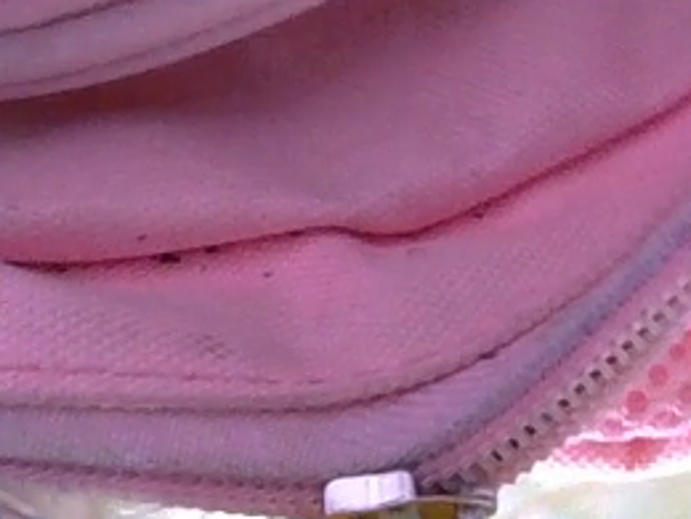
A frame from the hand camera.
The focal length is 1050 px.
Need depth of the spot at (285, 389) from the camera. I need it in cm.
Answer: 9.8 cm
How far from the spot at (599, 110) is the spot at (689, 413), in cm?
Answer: 3.3 cm
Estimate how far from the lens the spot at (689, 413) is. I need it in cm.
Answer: 10.5 cm
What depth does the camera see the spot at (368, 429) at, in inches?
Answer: 3.8 in
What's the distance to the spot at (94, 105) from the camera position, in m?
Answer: 0.119 m
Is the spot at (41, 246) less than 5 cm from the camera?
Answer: No
